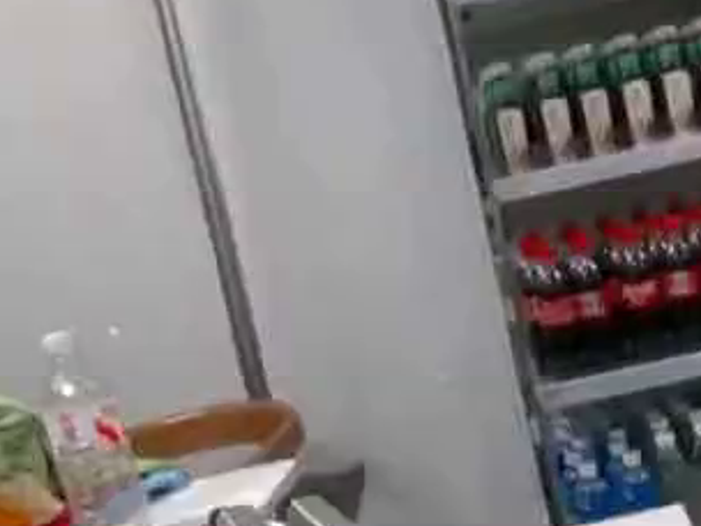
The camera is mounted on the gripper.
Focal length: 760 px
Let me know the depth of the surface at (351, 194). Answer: Roughly 1870 mm from the viewpoint.
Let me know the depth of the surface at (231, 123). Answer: Roughly 1920 mm from the viewpoint.
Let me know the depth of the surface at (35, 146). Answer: Roughly 2019 mm from the viewpoint.
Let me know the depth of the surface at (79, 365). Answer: Roughly 804 mm from the viewpoint.
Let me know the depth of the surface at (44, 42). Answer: Roughly 1997 mm from the viewpoint.
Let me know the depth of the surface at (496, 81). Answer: Roughly 1288 mm from the viewpoint.
